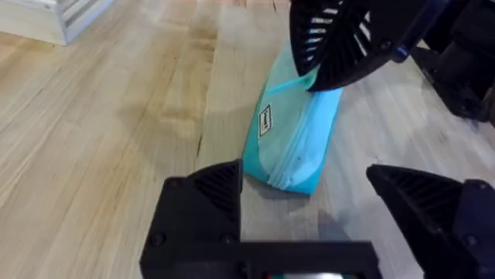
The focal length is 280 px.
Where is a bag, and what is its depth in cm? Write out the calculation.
Location: (298, 139)
Edges: (275, 187), (307, 73)
Size in pixels = √((307 - 275)² + (187 - 73)²) = 118 px
Real size ≈ 10.2 cm
Depth = focal length × real size / size in pixels = 280 × 10.2 / 118 = 24.2 cm
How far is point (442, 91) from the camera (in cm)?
47.2
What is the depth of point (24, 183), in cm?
22.7
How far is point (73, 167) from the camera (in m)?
0.25
